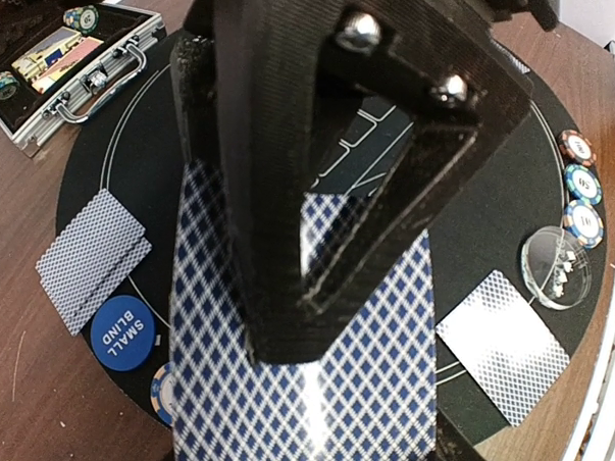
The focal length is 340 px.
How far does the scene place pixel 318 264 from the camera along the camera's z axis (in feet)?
0.226

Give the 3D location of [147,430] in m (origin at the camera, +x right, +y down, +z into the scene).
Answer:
(-0.097, 0.119, 0.166)

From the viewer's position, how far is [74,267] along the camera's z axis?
210mm

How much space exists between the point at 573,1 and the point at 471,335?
1.834 ft

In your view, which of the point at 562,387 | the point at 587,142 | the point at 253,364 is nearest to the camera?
the point at 253,364

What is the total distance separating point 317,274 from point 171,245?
0.175m

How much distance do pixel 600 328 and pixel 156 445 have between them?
309 mm

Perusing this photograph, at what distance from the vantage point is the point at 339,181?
0.233 m

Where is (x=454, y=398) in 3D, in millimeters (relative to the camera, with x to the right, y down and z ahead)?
(84, 96, 168)

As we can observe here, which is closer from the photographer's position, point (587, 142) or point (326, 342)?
point (326, 342)

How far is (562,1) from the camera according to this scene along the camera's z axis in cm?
35.4

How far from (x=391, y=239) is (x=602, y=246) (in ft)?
0.858

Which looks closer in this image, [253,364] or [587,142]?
[253,364]

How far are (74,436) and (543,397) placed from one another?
0.304m

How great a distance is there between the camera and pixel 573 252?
0.198 meters

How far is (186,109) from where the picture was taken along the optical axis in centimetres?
8.9

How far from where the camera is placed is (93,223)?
0.735 ft

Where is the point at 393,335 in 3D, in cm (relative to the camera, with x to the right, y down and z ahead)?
(1.8, 2.2, 6.9)

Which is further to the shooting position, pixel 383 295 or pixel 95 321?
pixel 95 321

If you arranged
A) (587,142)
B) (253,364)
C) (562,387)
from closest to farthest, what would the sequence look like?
(253,364), (562,387), (587,142)

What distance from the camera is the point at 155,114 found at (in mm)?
271

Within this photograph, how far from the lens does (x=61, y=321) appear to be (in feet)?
0.641
